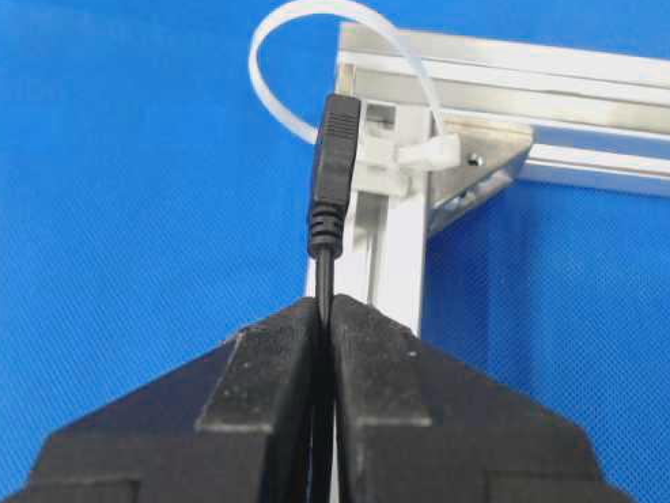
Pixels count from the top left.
depth reading for pixel (x=87, y=37): 30 cm
pixel (x=669, y=351) range from camera: 25 cm
depth to pixel (x=500, y=29): 31 cm
